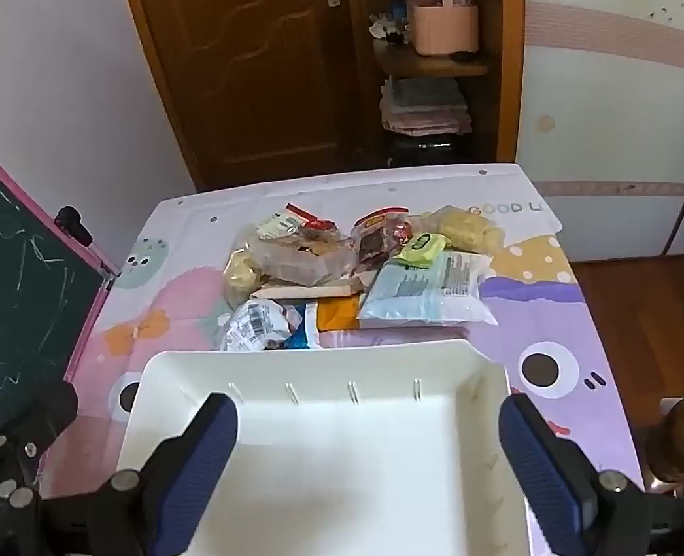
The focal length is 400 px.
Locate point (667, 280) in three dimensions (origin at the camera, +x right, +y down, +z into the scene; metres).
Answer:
(1.244, -0.002, 1.156)

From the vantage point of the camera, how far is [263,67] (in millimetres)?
1431

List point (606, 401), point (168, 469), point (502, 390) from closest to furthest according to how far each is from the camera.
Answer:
point (168, 469), point (502, 390), point (606, 401)

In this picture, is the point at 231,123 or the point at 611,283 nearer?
the point at 611,283

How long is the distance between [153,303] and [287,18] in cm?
127.2

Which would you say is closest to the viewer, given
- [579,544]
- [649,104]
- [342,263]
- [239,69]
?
[579,544]

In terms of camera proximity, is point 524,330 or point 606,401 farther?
point 524,330

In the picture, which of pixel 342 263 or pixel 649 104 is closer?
pixel 342 263

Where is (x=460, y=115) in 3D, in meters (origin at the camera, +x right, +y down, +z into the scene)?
(0.374, -0.529, 1.177)

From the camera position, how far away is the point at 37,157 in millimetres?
851

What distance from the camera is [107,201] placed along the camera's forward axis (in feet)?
3.920

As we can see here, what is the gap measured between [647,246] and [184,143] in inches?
78.83

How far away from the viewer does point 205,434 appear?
0.322ft

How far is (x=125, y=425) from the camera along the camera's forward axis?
0.388 m

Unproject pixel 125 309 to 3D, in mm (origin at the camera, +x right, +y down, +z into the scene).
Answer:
(-315, 43, 520)

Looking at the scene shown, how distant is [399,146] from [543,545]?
1192 mm

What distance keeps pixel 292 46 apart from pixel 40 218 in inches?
44.91

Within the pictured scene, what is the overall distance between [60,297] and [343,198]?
58.9cm

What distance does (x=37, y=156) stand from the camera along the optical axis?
85.2 centimetres

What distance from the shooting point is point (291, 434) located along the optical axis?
357mm

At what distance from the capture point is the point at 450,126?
1176mm

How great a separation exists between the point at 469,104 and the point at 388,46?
1.043 feet

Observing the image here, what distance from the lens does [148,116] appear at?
1.416 m
